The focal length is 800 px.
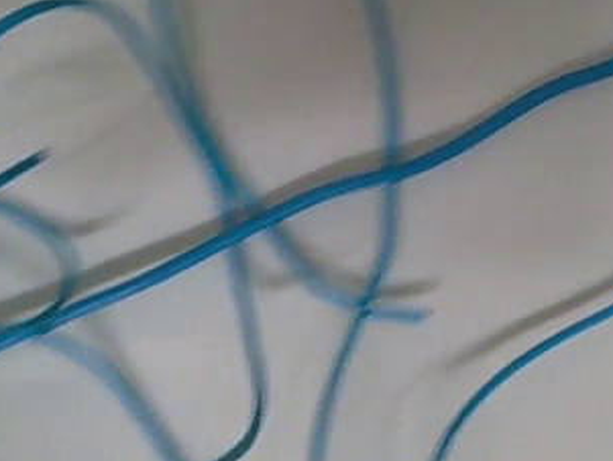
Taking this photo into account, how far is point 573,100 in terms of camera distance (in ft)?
0.469

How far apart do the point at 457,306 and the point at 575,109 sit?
4.2 centimetres

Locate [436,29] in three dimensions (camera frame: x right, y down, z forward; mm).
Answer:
(24, -37, 145)

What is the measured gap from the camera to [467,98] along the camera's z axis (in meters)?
0.145

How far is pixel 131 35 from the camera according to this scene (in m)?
0.152

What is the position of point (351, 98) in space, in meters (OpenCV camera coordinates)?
(0.008, -0.024, 0.148)

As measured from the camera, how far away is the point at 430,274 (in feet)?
0.485

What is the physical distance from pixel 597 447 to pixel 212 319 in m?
0.076

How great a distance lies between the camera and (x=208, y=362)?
0.154 metres

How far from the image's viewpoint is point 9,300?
15.8 centimetres

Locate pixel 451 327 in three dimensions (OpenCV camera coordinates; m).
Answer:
(0.027, 0.018, 0.148)

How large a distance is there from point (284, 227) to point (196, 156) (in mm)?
21

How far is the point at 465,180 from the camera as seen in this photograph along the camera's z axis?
14.6cm

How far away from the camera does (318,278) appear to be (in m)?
0.151

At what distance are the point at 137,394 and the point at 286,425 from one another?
0.097ft

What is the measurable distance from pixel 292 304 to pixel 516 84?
5.8cm

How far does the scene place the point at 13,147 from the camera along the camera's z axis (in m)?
0.157

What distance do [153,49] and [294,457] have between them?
0.082 meters
